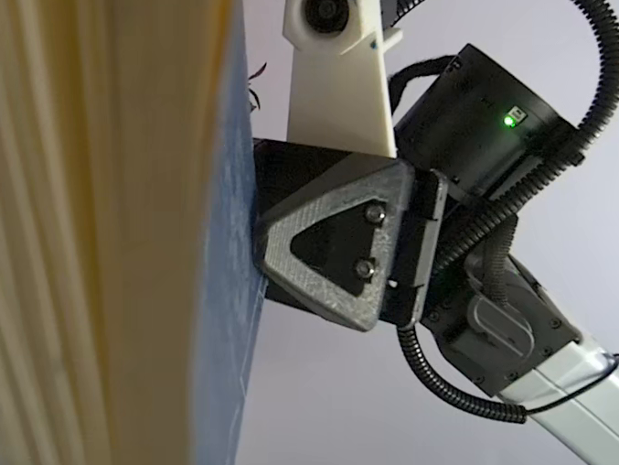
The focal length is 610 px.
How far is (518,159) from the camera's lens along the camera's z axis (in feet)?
1.11

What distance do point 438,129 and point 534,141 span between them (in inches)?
1.64

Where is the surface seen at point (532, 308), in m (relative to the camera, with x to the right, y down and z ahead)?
(0.110, 0.038, 0.373)

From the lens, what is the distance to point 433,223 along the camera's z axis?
28.1 cm

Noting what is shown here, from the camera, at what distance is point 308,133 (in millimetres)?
283

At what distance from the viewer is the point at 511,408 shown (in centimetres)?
39.5

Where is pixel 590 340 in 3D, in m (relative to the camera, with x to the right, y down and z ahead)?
(0.144, 0.055, 0.393)

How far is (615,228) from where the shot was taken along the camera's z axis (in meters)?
0.79

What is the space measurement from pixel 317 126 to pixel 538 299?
0.16 m

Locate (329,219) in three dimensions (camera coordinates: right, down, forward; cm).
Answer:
(0.6, -0.5, 26.1)

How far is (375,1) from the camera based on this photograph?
263 mm

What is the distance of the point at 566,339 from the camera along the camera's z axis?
1.253 ft

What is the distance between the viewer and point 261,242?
0.764ft

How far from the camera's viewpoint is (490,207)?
34.6 centimetres
